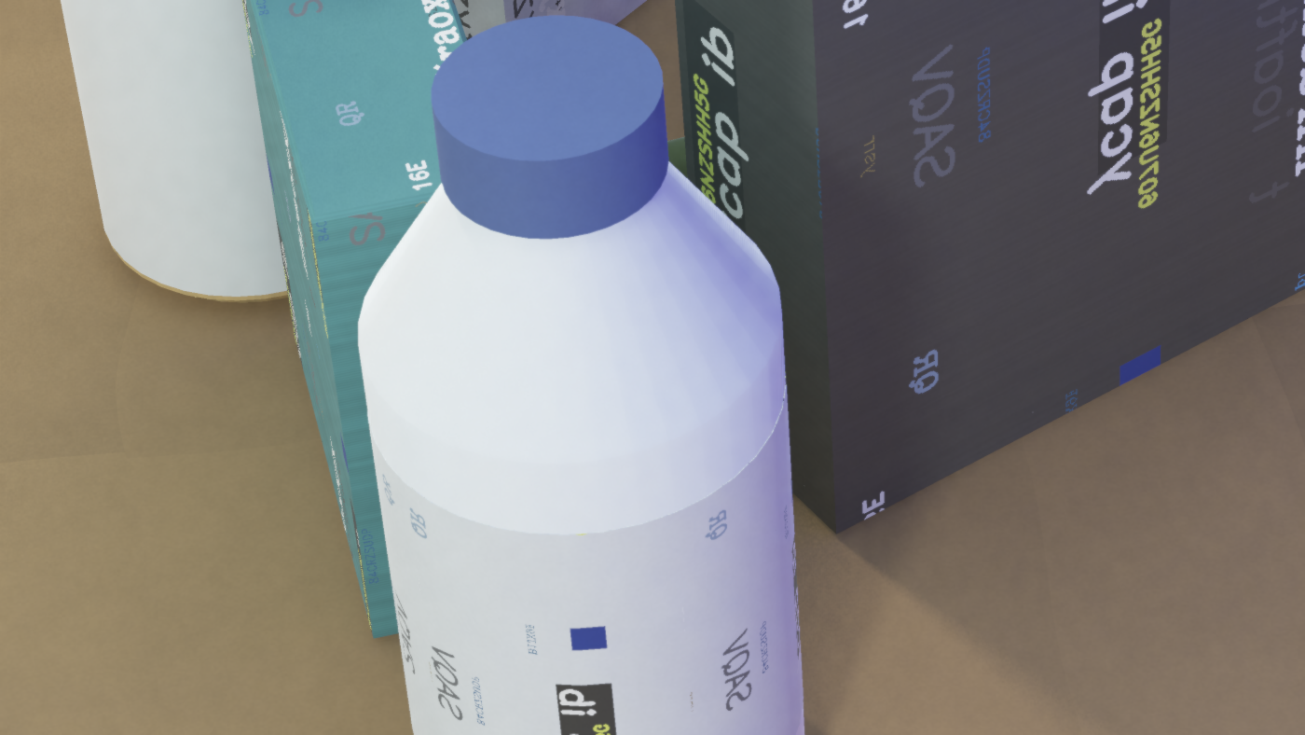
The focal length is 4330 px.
Find the distance between the bottle at (581, 415) and the camera. Use inches. Approximately 22.1 in.
Find the distance between the spot at pixel (861, 524) and the camera. Use inches. Approximately 26.8 in.
Find the distance between the spot at pixel (298, 32) and the camera. Use inches. Approximately 25.3 in.
Find the distance between the spot at pixel (85, 201) and the camera. Use inches. Approximately 29.6 in.
Find the distance between the spot at pixel (613, 271) and the camera. Use inches. Approximately 22.0 in.
Find the distance between the spot at pixel (378, 197) and the camera. Use inches. Approximately 24.1 in.
Tell me the distance from the camera to the spot at pixel (359, 160). Use inches. Approximately 24.4 in.
What distance is the spot at pixel (517, 76) from the camera at? Use inches. It's about 22.0 in away.
